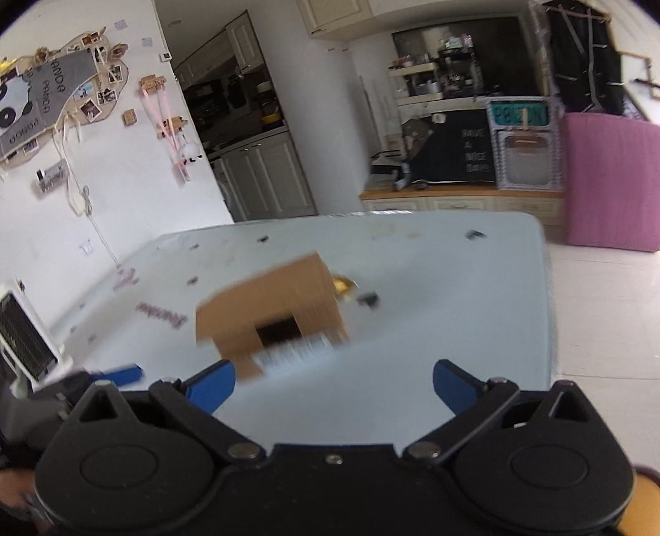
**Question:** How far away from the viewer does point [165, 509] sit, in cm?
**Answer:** 3.9 centimetres

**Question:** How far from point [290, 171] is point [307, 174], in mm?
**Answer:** 178 millimetres

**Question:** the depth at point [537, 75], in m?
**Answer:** 1.286 metres

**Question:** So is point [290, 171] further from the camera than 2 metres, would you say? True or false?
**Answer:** true

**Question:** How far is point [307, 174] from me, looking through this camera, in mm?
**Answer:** 2319 millimetres

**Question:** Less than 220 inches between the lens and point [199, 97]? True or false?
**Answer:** true

